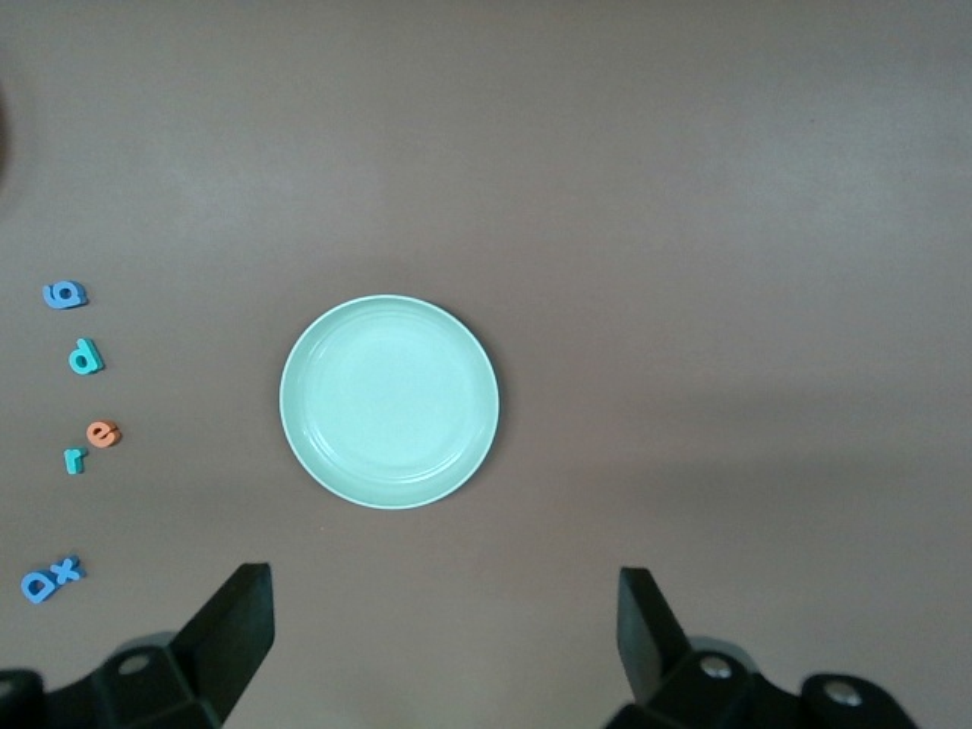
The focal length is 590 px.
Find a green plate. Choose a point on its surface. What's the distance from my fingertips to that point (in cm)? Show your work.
Where the fingertips would meet: pixel (451, 580), depth ≈ 16.4 cm
Green plate: pixel (388, 401), depth ≈ 55.2 cm
Ahead = object depth − fingertip depth = 55.2 − 16.4 = 38.8 cm
Right of the fingertips ≈ -8.5 cm
Down from the fingertips ≈ -2.7 cm
Distance = √(ahead² + right² + down²) = √(38.8² + (-8.5)² + (-2.7)²) = 39.8 cm
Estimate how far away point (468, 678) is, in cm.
60.3
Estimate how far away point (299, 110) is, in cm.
51.6
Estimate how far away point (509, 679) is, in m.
0.602
